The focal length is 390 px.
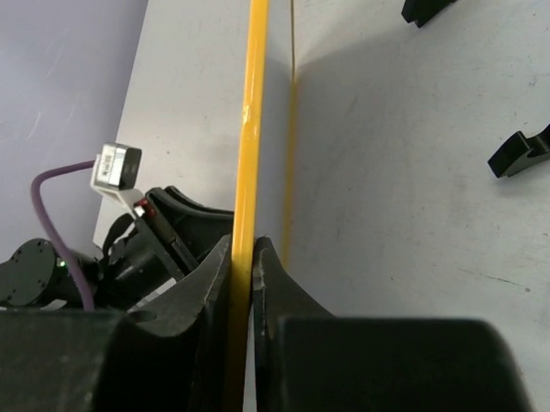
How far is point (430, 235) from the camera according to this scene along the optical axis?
0.946ft

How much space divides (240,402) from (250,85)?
9.5cm

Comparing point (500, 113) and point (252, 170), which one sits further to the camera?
point (500, 113)

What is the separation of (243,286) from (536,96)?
244 mm

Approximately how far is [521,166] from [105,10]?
2.754 feet

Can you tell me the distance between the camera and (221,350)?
10.9 centimetres

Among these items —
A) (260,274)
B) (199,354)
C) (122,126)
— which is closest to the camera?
(199,354)

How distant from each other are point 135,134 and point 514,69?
0.632 m

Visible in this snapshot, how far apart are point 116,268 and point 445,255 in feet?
0.942

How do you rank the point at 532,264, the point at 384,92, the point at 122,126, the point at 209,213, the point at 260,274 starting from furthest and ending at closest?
the point at 122,126, the point at 209,213, the point at 384,92, the point at 532,264, the point at 260,274

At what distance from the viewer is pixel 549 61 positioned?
0.250m

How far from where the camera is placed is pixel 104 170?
358mm

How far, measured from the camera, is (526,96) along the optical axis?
257 mm

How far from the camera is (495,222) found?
258mm

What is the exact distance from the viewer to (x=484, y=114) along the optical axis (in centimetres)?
27.4

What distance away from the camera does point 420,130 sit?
0.307 metres

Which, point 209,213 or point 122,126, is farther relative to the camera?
point 122,126

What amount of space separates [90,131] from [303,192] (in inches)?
24.18

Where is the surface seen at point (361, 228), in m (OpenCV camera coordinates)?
(0.073, 0.019, 0.332)

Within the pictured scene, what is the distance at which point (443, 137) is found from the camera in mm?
293

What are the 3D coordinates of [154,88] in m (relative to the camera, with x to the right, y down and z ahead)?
(-0.220, -0.214, 0.700)

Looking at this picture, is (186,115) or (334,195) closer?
(334,195)

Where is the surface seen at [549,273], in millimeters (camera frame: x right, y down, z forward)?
(161, 40, 232)
